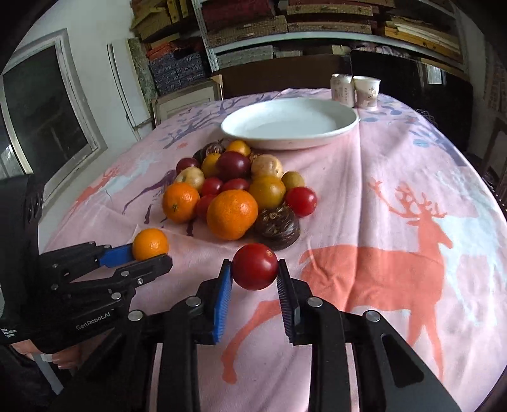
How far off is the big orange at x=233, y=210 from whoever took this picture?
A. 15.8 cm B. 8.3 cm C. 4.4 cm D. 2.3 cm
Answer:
A
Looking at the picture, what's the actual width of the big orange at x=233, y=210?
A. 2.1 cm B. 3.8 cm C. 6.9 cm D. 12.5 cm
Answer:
B
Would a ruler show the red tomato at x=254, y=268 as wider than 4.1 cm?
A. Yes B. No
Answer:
B
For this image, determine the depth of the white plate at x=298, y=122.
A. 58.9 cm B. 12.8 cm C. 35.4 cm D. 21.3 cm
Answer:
C
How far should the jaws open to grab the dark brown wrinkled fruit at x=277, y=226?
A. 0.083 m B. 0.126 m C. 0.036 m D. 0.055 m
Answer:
C
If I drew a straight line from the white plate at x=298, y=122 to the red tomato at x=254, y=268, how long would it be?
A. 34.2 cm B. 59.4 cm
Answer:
A
